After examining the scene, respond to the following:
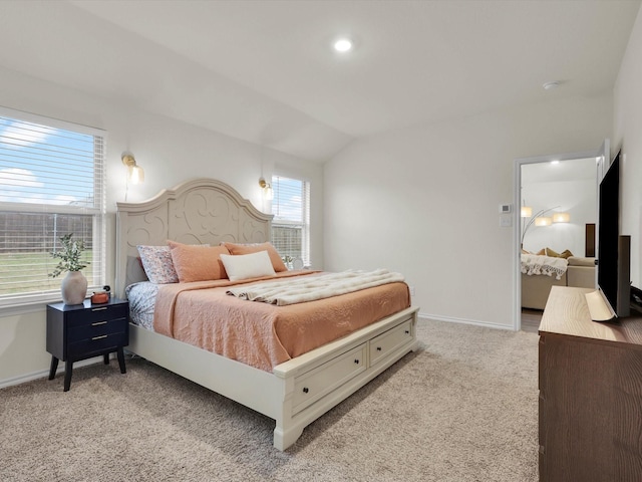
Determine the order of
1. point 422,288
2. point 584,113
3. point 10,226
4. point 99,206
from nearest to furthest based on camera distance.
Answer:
point 10,226 → point 99,206 → point 584,113 → point 422,288

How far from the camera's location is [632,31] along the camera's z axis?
245 cm

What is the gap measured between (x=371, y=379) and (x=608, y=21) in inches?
117

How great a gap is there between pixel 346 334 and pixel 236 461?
3.25 ft

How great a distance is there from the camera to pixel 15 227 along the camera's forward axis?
8.55 feet

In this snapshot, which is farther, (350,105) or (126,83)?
(350,105)

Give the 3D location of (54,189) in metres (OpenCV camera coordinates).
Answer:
(-2.13, -0.41, 2.80)

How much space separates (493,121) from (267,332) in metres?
3.75

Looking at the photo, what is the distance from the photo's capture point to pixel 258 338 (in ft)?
6.44

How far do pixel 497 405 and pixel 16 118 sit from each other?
155 inches

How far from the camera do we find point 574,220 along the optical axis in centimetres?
780

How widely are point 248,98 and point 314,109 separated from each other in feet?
2.66

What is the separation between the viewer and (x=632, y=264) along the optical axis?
2145 mm

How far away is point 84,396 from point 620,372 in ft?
9.75

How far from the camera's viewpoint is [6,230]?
2.56m

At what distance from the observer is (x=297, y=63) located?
9.95 ft

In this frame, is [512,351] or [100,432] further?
[512,351]

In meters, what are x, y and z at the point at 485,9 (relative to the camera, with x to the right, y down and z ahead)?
(1.07, -1.50, 2.28)

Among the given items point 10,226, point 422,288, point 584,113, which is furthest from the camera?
point 422,288

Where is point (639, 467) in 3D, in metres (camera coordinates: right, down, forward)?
(1.06, 0.76, 1.17)

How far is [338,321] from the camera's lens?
2.29 meters

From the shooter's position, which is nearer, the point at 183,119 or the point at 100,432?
the point at 100,432

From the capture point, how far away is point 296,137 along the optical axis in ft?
15.3
